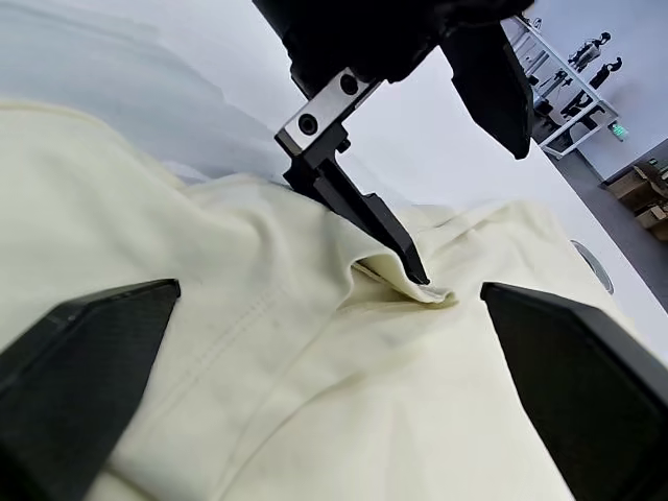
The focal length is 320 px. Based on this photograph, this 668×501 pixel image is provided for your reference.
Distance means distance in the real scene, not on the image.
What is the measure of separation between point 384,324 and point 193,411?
7.6 cm

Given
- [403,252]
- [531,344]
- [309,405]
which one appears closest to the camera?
[531,344]

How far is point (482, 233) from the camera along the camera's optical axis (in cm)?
21.5

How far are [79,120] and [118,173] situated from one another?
3.0 centimetres

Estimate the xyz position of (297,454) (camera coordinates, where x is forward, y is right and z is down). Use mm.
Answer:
(92, -10, 54)

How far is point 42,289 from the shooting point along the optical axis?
0.277 ft

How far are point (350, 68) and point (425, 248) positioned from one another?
0.10m

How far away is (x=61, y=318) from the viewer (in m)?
0.06

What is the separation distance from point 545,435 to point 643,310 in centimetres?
36.6

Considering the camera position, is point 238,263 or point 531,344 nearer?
point 531,344

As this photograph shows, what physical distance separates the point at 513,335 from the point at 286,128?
97 mm

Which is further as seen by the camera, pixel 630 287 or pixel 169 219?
pixel 630 287

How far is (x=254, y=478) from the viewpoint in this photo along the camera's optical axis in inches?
3.27

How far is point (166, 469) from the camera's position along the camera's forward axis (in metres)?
0.07

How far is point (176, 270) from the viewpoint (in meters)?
0.10

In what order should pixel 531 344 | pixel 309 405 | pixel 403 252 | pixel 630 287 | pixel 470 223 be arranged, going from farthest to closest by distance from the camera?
1. pixel 630 287
2. pixel 470 223
3. pixel 403 252
4. pixel 309 405
5. pixel 531 344

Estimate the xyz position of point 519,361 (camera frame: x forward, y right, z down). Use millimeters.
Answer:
(80, 47, 24)

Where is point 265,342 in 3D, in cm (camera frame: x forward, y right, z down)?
(10.2, -2.2, 2.4)

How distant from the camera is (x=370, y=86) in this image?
0.384ft

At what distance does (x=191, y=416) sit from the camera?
0.272ft

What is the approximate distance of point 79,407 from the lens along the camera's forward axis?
0.189ft

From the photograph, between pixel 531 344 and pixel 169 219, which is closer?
pixel 531 344
